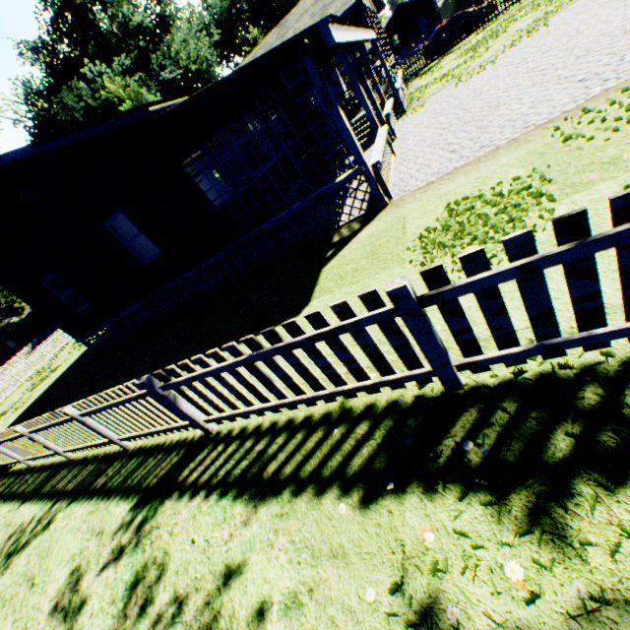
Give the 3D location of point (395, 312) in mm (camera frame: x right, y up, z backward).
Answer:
(649, 20, -2549)

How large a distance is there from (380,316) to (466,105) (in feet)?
34.5

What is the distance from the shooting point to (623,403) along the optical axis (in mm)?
2139

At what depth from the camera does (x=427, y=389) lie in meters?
3.12

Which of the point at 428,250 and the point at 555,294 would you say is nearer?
the point at 555,294

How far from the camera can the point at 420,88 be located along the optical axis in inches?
696

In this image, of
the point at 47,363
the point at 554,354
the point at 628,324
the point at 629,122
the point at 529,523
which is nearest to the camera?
the point at 529,523

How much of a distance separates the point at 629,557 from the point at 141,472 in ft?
18.8

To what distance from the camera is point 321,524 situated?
9.01ft

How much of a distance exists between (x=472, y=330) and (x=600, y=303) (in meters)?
0.82

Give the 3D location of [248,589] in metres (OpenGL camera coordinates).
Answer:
(-0.57, -2.35, -2.70)

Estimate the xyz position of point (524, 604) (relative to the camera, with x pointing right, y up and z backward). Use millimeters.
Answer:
(1163, -1612, -1752)

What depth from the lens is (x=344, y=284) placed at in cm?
575

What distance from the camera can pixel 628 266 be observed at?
1.98 meters

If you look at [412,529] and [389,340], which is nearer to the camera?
[412,529]

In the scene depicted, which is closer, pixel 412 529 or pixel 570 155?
pixel 412 529

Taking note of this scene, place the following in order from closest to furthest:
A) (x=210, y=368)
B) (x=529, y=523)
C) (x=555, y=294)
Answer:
1. (x=529, y=523)
2. (x=555, y=294)
3. (x=210, y=368)

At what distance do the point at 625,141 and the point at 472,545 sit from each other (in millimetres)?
5317

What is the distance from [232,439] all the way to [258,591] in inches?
75.0

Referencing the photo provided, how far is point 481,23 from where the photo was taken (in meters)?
20.5

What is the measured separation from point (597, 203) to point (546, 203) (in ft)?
1.91

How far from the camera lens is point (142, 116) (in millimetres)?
6738

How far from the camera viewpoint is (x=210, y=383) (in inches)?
155
